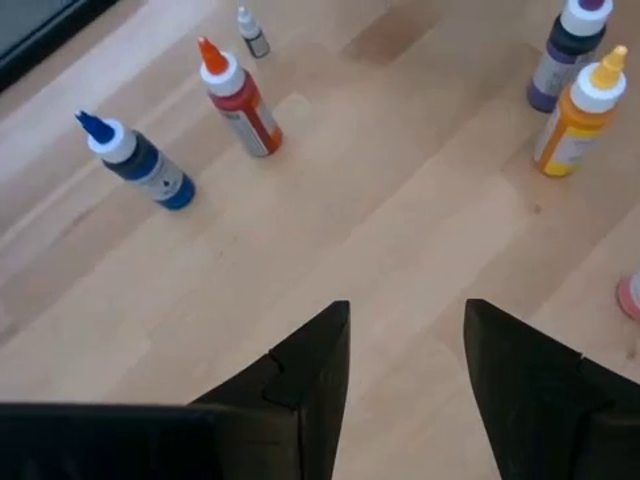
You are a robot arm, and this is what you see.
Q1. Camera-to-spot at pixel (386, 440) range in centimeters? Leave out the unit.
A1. 29.4

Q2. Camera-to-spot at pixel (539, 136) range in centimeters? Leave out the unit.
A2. 34.0

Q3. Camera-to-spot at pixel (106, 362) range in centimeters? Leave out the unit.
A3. 35.5

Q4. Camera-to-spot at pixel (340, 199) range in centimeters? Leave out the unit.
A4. 35.8

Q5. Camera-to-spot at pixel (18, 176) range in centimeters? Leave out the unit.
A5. 43.3

